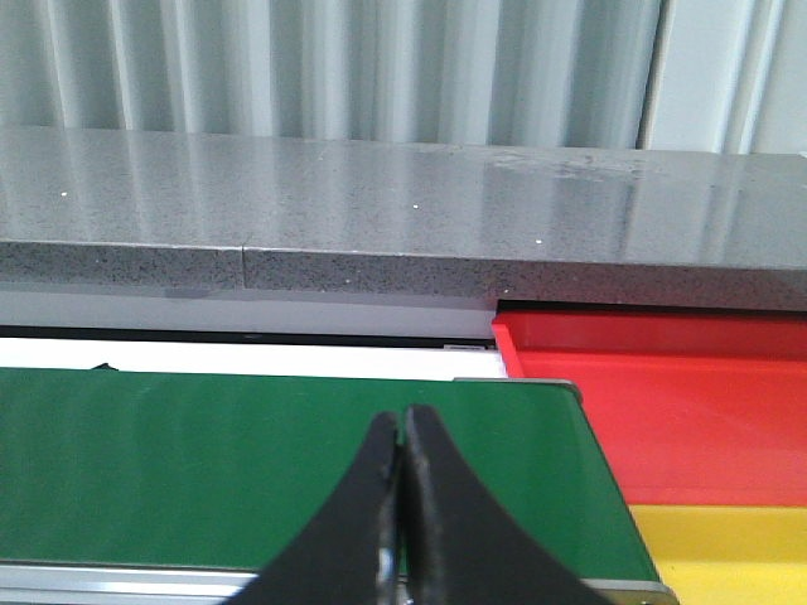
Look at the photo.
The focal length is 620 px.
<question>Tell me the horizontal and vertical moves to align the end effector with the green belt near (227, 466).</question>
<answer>Just 0.088 m to the left and 0.118 m down.</answer>
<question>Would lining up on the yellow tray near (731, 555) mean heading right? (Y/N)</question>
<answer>Y</answer>
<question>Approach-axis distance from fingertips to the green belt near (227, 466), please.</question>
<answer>0.156 m.</answer>
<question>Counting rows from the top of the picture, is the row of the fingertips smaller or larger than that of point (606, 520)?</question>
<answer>The row number is smaller for the fingertips.</answer>
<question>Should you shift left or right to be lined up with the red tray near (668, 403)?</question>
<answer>Right for the red tray near (668, 403).</answer>
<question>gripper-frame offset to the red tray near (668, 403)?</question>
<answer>The fingertips will meet the red tray near (668, 403) after a gripper-frame move of 0.205 m to the right, 0.186 m down and 0.330 m forward.</answer>
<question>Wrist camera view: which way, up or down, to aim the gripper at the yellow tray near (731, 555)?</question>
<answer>Down, toward the yellow tray near (731, 555).</answer>
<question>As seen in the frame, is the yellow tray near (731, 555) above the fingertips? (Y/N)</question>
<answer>N.</answer>
